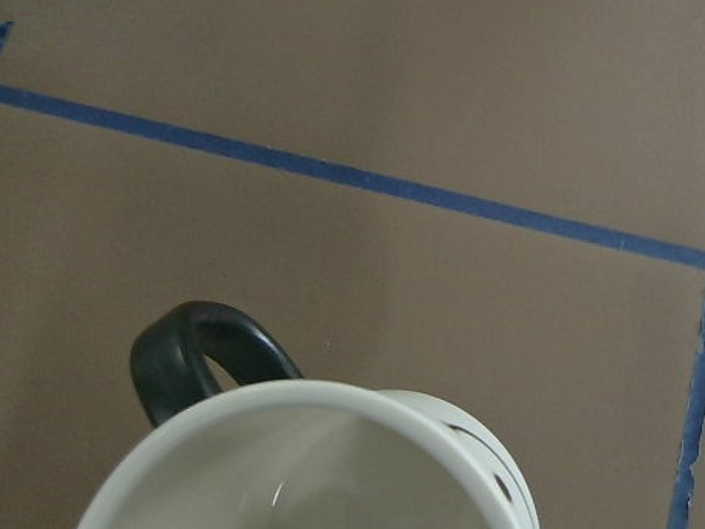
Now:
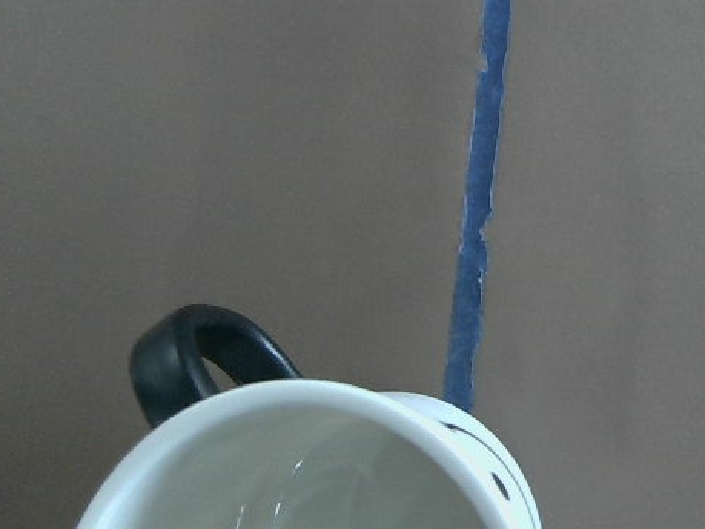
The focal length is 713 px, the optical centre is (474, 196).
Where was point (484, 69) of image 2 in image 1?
[701, 351]
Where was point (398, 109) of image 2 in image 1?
[640, 369]
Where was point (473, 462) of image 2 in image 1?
out of view
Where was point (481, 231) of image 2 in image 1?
[691, 468]
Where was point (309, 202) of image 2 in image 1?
[573, 427]
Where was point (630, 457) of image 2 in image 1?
out of view
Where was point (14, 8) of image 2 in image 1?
[352, 230]
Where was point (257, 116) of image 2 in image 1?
[539, 355]
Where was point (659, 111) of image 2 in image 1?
out of view
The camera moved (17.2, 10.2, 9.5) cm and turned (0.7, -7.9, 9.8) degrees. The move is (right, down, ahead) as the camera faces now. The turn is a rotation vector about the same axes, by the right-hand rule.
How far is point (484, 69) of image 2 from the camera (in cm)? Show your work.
Match in image 1: (701, 351)
Lens distortion: small
Without the rotation = (701, 351) rotated by (-0.7, 7.9, -9.8) degrees = (841, 317)
Disparity in x = 841 - 484 = 357 px
Pixels from centre = 841 - 474 = 367 px
Depth = (focal length * move right - pixels from centre * move ahead) / disparity = (713 * 17.2 - 367 * 9.5) / 357 = (12263.6 - 3486.5) / 357 = 8777.1 / 357 = 24.6 cm
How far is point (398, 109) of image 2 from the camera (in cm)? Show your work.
Match in image 1: (640, 369)
Lens distortion: small
Without the rotation = (640, 369) rotated by (-0.7, 7.9, -9.8) degrees = (778, 345)
Disparity in x = 778 - 398 = 380 px
Pixels from centre = 778 - 474 = 304 px
Depth = (focal length * move right - pixels from centre * move ahead) / disparity = (713 * 17.2 - 304 * 9.5) / 380 = (12263.6 - 2888) / 380 = 9375.6 / 380 = 24.7 cm
